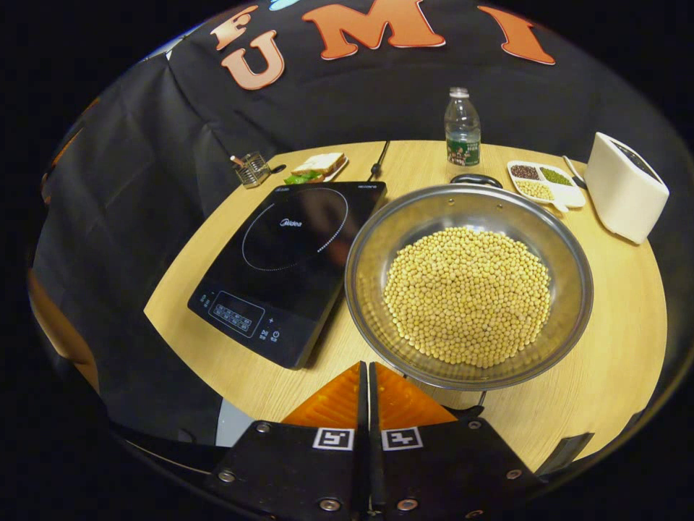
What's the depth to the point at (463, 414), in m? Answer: 0.155 m
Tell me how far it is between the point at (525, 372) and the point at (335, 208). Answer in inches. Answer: 13.0 in
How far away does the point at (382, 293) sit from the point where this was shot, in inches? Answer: 10.1 in
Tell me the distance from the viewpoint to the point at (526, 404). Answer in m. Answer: 0.136 m
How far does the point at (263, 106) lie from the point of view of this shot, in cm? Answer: 65.1 cm
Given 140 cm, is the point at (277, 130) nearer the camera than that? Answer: yes
